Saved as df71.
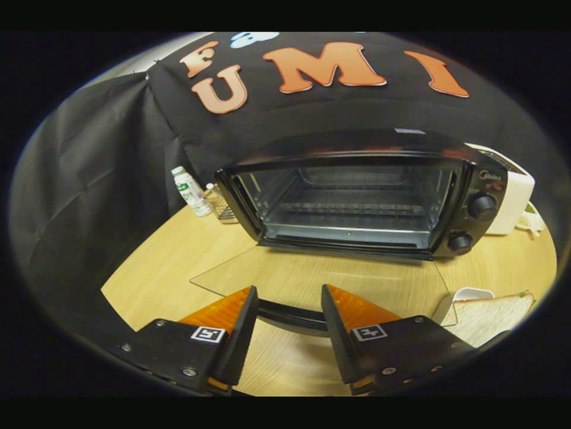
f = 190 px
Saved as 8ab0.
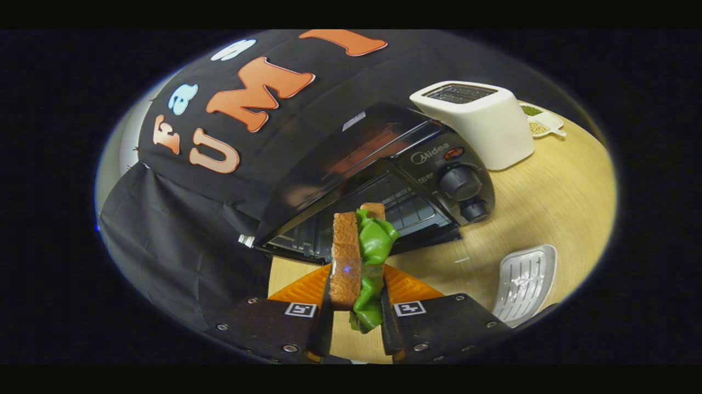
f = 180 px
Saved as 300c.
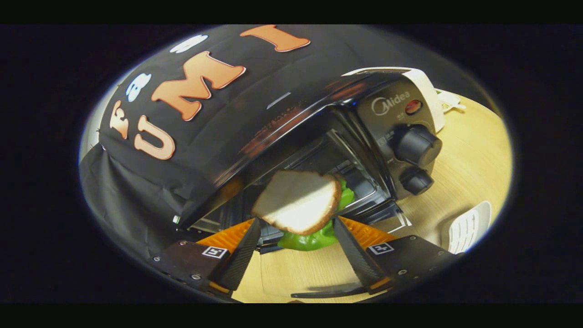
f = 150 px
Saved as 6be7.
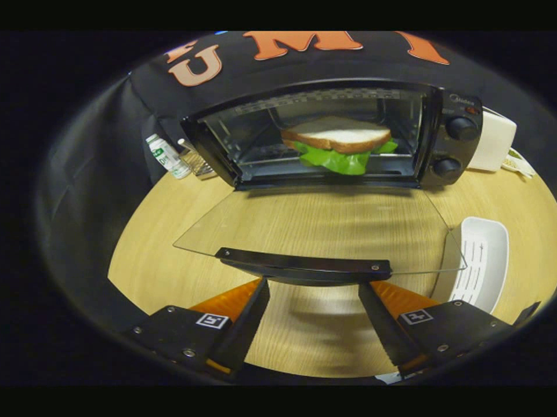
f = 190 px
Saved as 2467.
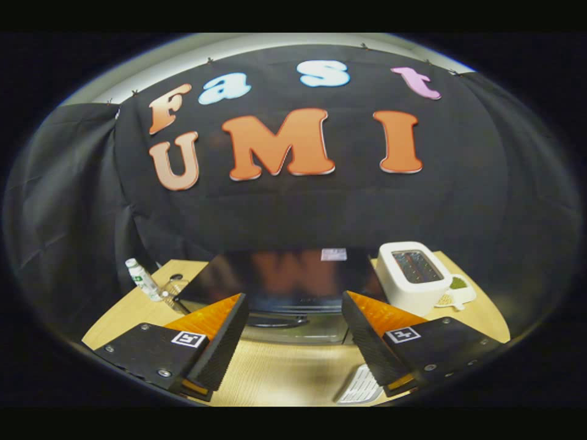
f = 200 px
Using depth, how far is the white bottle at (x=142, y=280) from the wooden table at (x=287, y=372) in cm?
51.6 centimeters.
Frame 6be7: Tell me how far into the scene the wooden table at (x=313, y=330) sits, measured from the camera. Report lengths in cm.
18.4 centimeters.
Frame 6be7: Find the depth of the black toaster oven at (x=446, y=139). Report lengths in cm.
12.4 centimeters.
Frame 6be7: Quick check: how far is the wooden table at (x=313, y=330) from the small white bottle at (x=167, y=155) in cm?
59.5 centimeters.
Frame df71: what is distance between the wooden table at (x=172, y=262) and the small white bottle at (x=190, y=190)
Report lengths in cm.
24.6 centimeters.
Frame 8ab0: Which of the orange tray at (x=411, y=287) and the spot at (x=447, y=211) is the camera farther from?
The spot at (x=447, y=211).
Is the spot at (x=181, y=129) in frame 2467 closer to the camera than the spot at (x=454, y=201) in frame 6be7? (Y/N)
N.
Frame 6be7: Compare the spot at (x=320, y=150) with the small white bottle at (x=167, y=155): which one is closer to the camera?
The spot at (x=320, y=150).
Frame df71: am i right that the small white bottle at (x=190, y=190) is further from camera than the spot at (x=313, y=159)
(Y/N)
Y.
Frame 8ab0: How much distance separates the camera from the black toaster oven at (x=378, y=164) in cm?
14.0 centimeters.
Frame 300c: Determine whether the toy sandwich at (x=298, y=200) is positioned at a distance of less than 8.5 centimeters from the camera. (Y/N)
N.
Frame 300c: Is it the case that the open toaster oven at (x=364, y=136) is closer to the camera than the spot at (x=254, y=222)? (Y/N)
Y.
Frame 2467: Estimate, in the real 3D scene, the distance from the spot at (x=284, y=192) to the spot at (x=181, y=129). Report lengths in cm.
53.9 centimeters.
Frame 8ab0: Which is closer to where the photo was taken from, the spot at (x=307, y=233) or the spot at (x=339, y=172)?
The spot at (x=339, y=172).
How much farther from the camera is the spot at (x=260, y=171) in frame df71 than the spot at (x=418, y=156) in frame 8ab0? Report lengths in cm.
11.7 centimeters.
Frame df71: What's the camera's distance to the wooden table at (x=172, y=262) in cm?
45.5 centimeters.
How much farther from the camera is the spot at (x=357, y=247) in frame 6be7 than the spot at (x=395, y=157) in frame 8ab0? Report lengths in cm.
9.1 centimeters.
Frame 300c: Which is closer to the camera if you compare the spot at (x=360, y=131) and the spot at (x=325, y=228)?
The spot at (x=360, y=131).
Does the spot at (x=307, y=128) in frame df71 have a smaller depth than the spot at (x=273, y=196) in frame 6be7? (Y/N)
N.
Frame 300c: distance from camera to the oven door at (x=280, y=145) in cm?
9.0 centimeters.
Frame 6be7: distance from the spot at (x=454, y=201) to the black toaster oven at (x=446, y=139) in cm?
12.5 centimeters.
